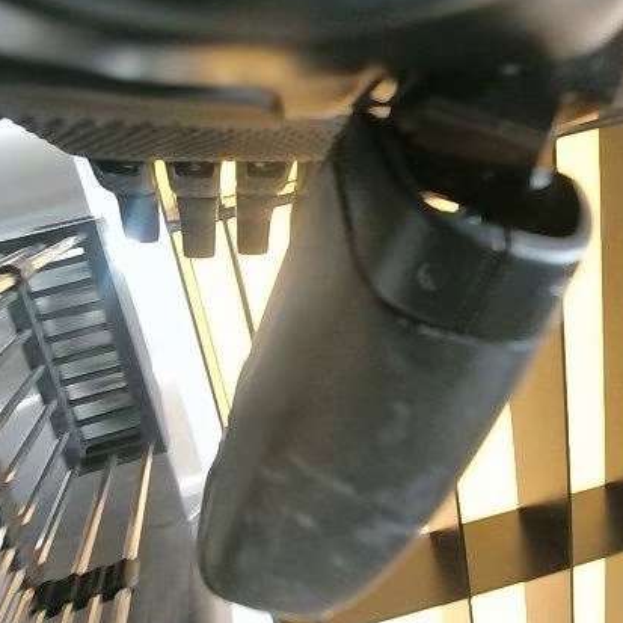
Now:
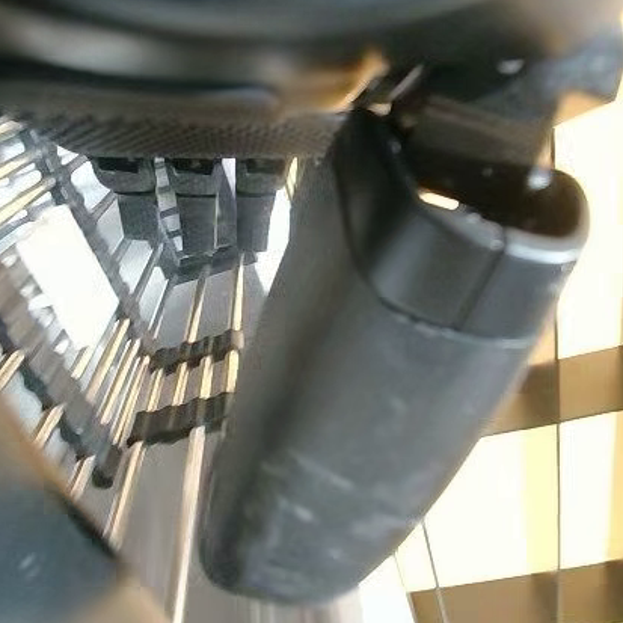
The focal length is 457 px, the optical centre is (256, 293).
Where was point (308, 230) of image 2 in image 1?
on the gripper
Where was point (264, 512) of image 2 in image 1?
on the gripper
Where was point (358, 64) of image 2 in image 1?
on the gripper
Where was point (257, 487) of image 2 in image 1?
on the gripper
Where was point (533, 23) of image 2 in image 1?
on the gripper
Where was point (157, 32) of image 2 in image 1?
on the gripper
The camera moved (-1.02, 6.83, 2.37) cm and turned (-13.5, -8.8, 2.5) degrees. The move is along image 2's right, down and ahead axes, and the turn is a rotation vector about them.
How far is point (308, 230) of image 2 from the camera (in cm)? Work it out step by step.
In image 1: it moves with the camera, so can't triangulate
Estimated depth: about 5.5 cm
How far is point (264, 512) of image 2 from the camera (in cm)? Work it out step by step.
In image 1: it moves with the camera, so can't triangulate
Estimated depth: about 7.2 cm
